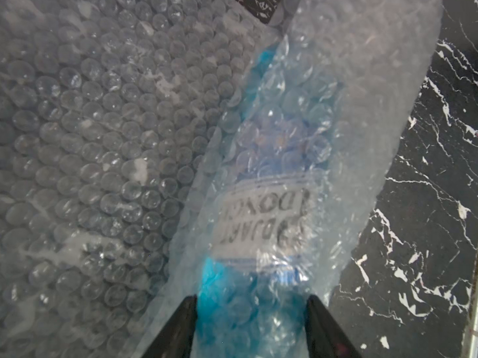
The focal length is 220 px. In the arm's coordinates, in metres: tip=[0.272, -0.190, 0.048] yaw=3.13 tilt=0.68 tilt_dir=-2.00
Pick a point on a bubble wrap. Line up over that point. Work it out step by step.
Bubble wrap: pixel (92, 84)
Where the gripper would land: (252, 308)
Gap right in the picture ~ -0.078 m
Gap up in the picture ~ 0.102 m
Picture right, in the arm's axes = (cos(yaw), sin(yaw)) = (cos(3.13), sin(3.13)) = (-1.000, 0.012)
Picture up, in the arm's axes = (-sin(yaw), cos(yaw)) = (-0.012, -1.000)
Move = gap right * picture right + gap up * picture up = -0.078 * (-1.000, 0.012) + 0.102 * (-0.012, -1.000) = (0.077, -0.103) m
Target = tip + move = (0.272, -0.190) + (0.077, -0.103) = (0.349, -0.293) m
Length of the move = sqrt(0.077**2 + (-0.103)**2) = 0.129 m
Lined up before moving (within 0.02 m)? 0.129 >= 0.02, so no
